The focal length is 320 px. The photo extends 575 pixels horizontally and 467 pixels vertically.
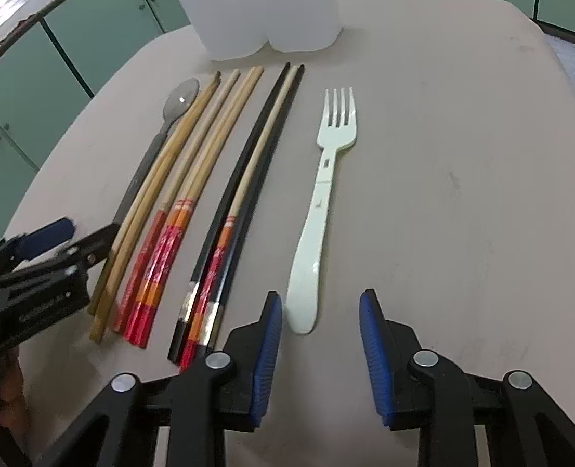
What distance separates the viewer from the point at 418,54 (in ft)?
0.678

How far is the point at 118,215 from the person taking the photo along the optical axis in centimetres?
20.6

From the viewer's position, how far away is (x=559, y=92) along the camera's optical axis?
0.146 meters

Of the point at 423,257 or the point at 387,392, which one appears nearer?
the point at 387,392

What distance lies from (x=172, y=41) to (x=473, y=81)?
1.404 feet

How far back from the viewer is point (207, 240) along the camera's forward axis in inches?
6.45

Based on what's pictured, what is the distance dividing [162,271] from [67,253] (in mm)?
57

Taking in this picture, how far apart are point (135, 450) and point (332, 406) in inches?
3.05

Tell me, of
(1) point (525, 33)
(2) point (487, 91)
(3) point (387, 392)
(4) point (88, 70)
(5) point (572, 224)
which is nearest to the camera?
(3) point (387, 392)

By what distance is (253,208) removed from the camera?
171 millimetres

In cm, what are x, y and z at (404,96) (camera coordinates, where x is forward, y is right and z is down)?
(18.4, 7.5, -8.9)

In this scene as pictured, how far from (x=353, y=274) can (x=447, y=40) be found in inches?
8.70

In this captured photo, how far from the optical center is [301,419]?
0.109 metres

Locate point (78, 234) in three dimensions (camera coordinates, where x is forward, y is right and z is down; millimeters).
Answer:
(217, -169, 3)

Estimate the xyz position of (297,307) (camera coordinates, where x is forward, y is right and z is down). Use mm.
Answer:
(134, 4, 32)

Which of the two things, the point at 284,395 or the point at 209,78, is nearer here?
the point at 284,395

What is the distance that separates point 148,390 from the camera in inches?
2.81

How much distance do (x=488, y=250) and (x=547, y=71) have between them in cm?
17.6

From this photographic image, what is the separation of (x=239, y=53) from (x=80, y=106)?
4.588 ft

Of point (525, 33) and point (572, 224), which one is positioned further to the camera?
point (525, 33)

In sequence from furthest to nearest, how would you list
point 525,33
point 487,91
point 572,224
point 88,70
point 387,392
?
point 88,70 > point 525,33 > point 487,91 > point 572,224 > point 387,392

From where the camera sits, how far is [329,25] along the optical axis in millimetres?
235

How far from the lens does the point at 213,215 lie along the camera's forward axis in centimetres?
17.8
